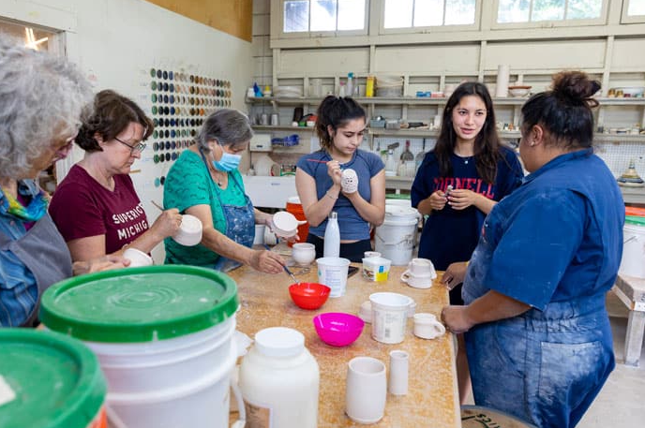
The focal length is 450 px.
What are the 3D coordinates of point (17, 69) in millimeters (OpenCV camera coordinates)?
(-601, -284, 886)

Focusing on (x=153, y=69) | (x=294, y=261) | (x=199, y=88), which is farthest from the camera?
(x=199, y=88)

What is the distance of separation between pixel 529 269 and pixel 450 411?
1.55 feet

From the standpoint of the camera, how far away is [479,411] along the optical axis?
1.45 metres

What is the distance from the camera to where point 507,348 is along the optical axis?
56.2 inches

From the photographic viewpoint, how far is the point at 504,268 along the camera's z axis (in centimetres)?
129

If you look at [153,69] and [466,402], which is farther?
[153,69]

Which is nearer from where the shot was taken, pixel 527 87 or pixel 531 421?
pixel 531 421

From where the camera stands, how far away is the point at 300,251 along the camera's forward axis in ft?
6.47

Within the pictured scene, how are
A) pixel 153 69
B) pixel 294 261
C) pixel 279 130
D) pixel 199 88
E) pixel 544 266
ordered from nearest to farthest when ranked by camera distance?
pixel 544 266 < pixel 294 261 < pixel 153 69 < pixel 199 88 < pixel 279 130

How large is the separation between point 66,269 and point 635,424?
278cm

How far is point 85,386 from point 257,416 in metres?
0.42

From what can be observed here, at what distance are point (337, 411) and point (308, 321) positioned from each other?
48 centimetres

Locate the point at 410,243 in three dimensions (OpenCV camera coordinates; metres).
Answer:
(0.70, 0.23, 3.59)

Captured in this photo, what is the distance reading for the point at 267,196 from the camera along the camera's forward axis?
4.87 metres

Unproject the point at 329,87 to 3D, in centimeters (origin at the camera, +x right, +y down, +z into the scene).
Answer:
(8, -150, 533)

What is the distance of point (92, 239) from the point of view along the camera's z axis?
1489 mm

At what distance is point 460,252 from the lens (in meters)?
2.28

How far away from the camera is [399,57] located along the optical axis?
5041 millimetres

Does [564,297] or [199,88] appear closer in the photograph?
[564,297]

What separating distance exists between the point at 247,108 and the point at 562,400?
4806mm

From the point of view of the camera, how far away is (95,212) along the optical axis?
1.54 meters

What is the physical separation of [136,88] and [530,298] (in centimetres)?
328
